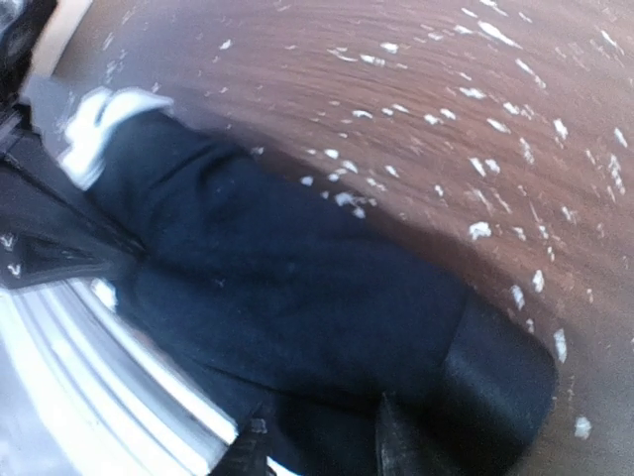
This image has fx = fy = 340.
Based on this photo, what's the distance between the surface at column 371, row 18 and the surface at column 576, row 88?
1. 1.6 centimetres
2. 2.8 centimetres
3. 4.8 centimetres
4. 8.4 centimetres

4

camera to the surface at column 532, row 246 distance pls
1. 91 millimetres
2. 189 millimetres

1

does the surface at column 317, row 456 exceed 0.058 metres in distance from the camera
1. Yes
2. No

1

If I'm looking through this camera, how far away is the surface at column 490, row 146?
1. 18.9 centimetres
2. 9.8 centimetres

2

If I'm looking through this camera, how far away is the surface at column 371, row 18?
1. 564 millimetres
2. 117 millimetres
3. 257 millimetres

2

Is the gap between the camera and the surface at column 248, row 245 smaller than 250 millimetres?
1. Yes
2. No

1

